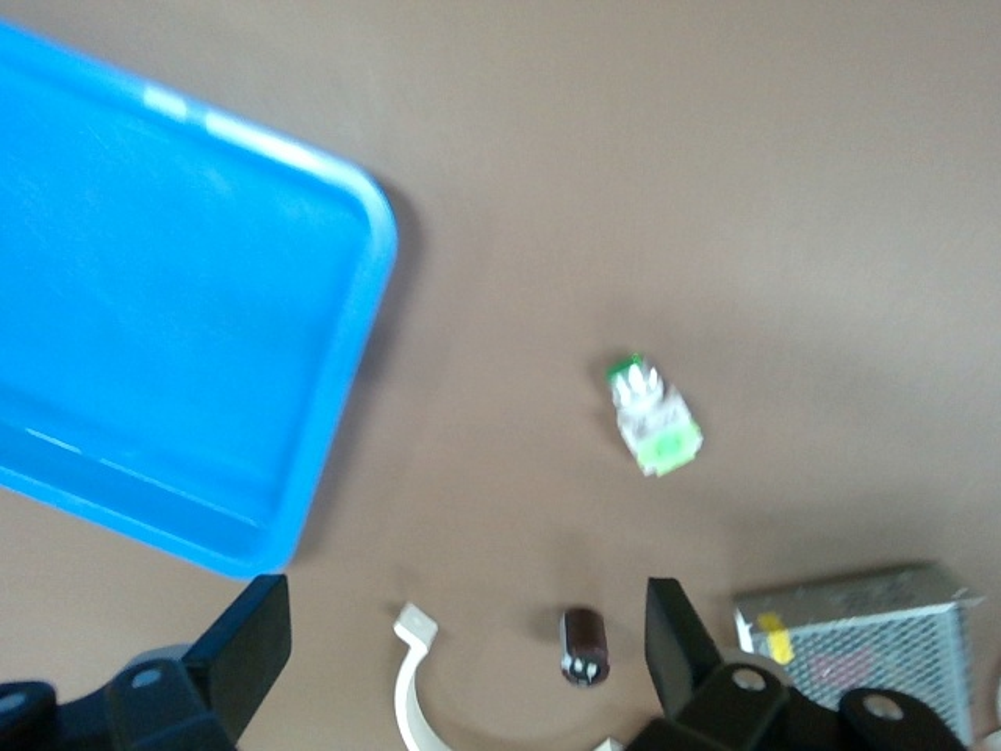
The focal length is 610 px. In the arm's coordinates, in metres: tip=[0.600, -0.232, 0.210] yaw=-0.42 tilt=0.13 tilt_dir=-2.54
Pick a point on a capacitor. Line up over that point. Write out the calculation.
Capacitor: pixel (582, 625)
Spot straight below the gripper: (512, 414)
Offset right in the picture ≈ 0.043 m
Offset up in the picture ≈ -0.136 m
Picture right, in the arm's axes = (cos(yaw), sin(yaw)) = (cos(-0.42), sin(-0.42)) = (0.913, -0.408)
Picture up, in the arm's axes = (-sin(yaw), cos(yaw)) = (0.408, 0.913)
Move = offset right * picture right + offset up * picture up = 0.043 * (0.913, -0.408) + (-0.136) * (0.408, 0.913) = (-0.016, -0.142) m
Goal = tip + move = (0.600, -0.232) + (-0.016, -0.142) = (0.584, -0.374) m
Length of the move = sqrt((-0.016)^2 + (-0.142)^2) = 0.143 m
Lined up already (within 0.02 m)? 0.143 >= 0.02, so no
